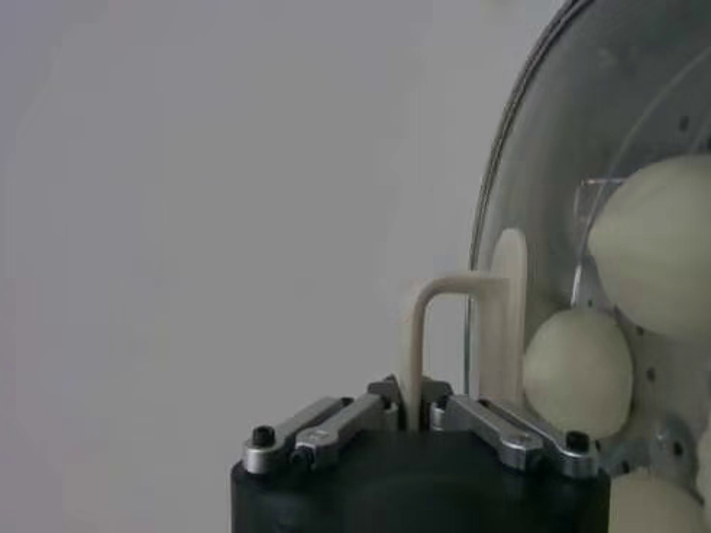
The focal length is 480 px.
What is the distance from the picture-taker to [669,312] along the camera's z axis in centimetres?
18.3

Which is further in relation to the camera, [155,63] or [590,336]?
[155,63]

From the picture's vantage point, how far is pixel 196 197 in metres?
0.508

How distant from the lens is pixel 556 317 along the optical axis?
274mm

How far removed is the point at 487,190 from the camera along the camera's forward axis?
26.7 centimetres

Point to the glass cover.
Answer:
(511, 160)

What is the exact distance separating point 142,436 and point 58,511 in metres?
0.112

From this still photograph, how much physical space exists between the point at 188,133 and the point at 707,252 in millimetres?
475

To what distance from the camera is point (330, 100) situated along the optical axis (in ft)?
1.681

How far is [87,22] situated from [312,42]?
0.742ft

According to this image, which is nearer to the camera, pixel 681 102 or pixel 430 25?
pixel 681 102

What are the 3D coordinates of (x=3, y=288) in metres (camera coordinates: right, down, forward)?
(-0.352, 0.022, 0.500)

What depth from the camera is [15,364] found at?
501mm

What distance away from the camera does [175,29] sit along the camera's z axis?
507 mm

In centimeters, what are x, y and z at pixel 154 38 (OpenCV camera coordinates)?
(-20.7, -23.5, 50.5)

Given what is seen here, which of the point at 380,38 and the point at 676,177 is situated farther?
the point at 380,38

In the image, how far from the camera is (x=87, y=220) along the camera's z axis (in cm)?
50.3

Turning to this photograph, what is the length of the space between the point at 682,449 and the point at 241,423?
412mm
